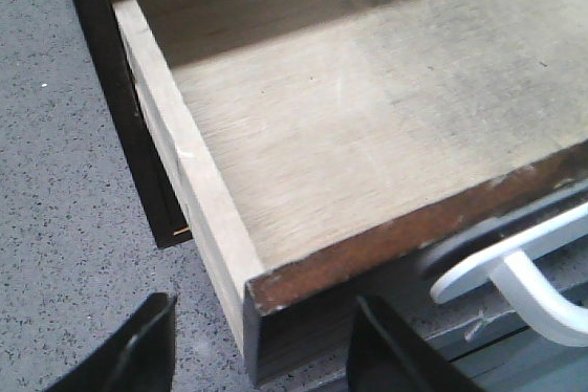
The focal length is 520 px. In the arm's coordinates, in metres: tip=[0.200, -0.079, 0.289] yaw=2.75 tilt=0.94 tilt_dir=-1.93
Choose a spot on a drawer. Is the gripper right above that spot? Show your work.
Drawer: pixel (346, 108)
Spot straight below the gripper: (265, 334)
Error right in the image ≈ 0.036 m
Error up in the image ≈ 0.127 m
Image right, in the arm's axes = (cos(yaw), sin(yaw)) = (cos(2.75), sin(2.75)) = (-0.924, 0.382)
Image up, in the arm's axes = (-sin(yaw), cos(yaw)) = (-0.382, -0.924)
Move = error right * image right + error up * image up = 0.036 * (-0.924, 0.382) + 0.127 * (-0.382, -0.924) = (-0.082, -0.104) m
Goal = tip + move = (0.200, -0.079) + (-0.082, -0.104) = (0.118, -0.183) m
Distance to move = sqrt((-0.082)^2 + (-0.104)^2) = 0.132 m
Lined up (within 0.02 m)? 0.132 >= 0.02, so no
